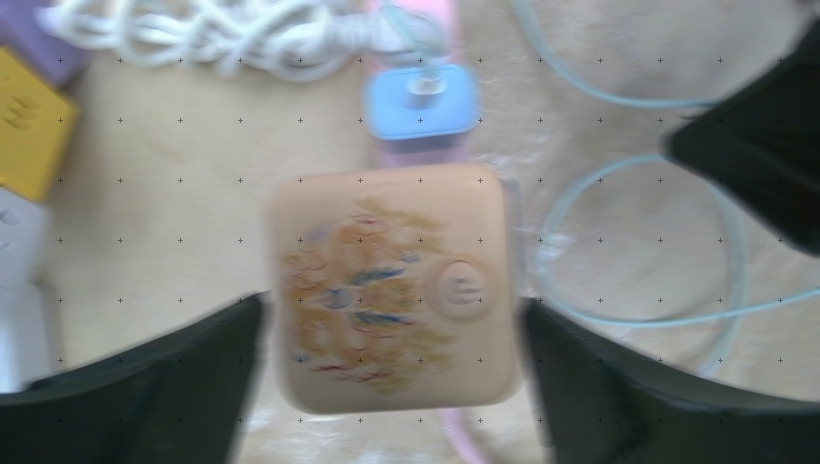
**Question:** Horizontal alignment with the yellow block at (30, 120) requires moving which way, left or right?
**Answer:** Left.

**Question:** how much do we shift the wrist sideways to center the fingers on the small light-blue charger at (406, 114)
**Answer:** 0.4 centimetres to the right.

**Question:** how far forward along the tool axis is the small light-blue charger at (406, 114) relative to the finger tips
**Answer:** Approximately 6.4 centimetres.

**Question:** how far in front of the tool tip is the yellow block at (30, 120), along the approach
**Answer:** Approximately 8.6 centimetres.

